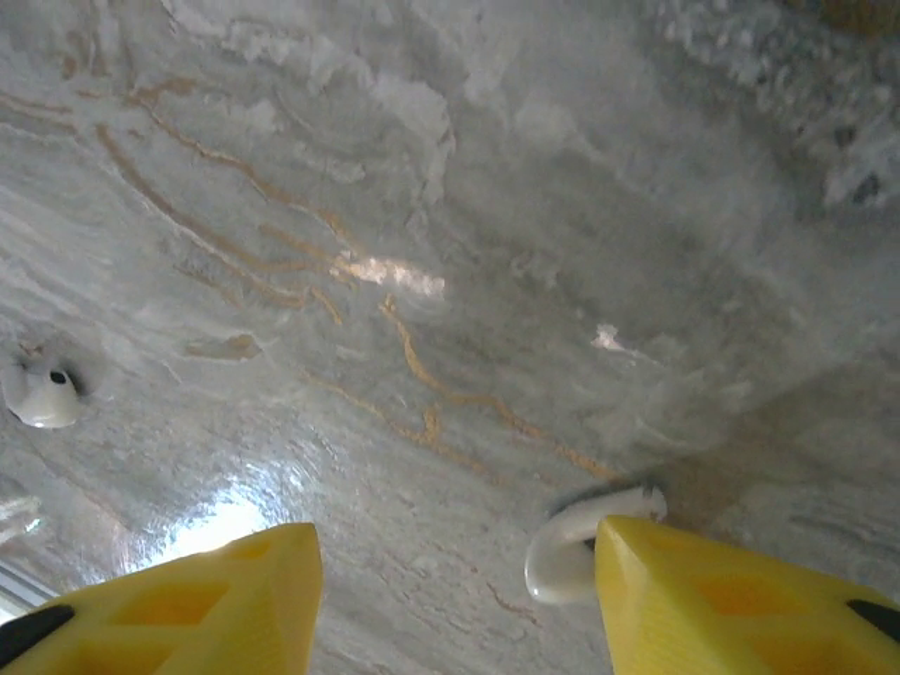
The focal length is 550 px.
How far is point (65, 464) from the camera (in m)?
0.194
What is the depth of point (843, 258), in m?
0.066
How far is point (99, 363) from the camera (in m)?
0.150
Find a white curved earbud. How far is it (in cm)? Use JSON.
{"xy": [38, 394], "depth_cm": 15.5}
